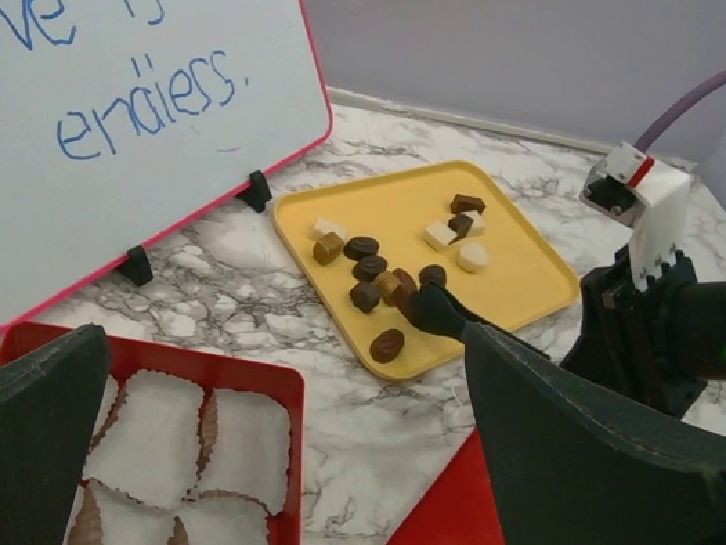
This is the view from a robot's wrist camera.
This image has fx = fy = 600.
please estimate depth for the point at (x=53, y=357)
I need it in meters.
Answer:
0.113 m
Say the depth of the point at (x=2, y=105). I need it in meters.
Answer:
0.382 m
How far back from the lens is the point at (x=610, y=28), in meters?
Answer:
0.787 m
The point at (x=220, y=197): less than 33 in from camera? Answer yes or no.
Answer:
Yes
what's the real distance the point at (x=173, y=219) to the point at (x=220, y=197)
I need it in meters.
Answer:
0.055 m
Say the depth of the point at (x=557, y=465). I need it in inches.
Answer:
3.9 in
